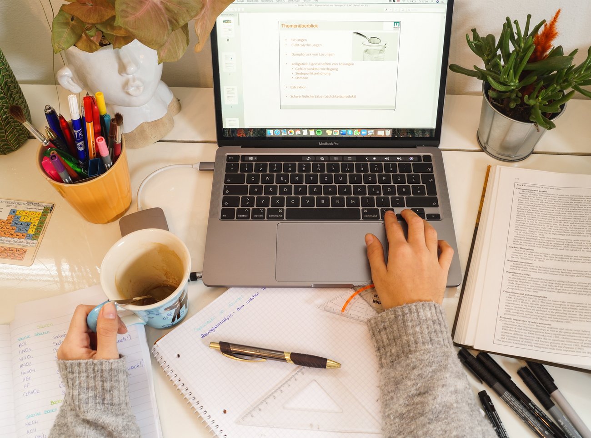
To grasp the pen holder cup at (97, 190), the gripper must open about 10.1cm.
To grasp the coffee mug, the gripper must open about 9.2cm.
The camera's distance to the pen holder cup at (97, 190) comes out to 69.2cm.
The image puts the coffee mug at a depth of 67.4cm.
